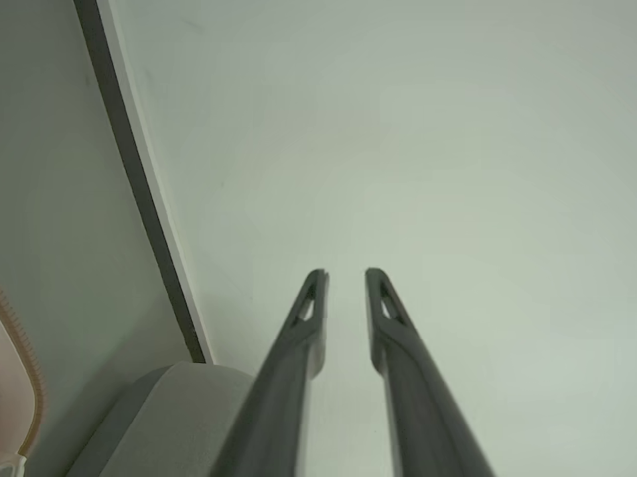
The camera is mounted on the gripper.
Operator: What is the distance between the camera and point (375, 428)? Round it. Reply in plain English.
Robot: Somewhere near 1.03m.
Operator: For point (204, 195) and point (448, 128), how much farther from the camera is the first? Round it. Reply in plain English.
Robot: Estimated 0.13m.
Operator: Let me check the distance from point (56, 204) to point (375, 428). Round it. Reply in plain English.
Robot: Approximately 1.04m.
Operator: depth of point (483, 235)
Round it. Reply in plain English.
Robot: 0.66m, roughly.
